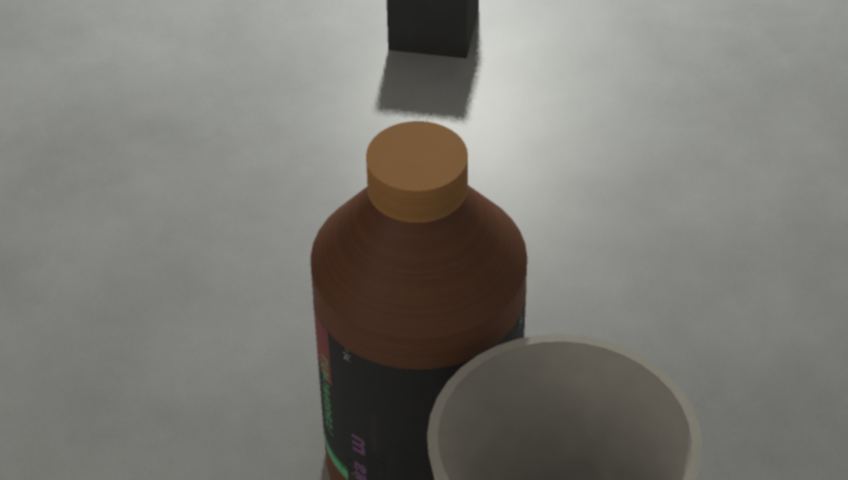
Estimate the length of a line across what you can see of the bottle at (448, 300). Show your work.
True span: about 6.5 cm
Opposite edges: (313, 300), (525, 300)
Span in pixels = 525 - 313 = 212 px
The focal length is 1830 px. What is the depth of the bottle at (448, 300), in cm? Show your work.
Distance = focal length * true span / span in pixels = 1830 * 6.5 / 212 = 56.1 cm
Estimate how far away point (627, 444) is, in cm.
56.9
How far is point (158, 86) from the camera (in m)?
0.775
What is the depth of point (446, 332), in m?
0.545
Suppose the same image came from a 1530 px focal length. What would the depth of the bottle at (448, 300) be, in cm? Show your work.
Distance = focal length * true span / span in pixels = 1530 * 6.5 / 212 = 46.9 cm
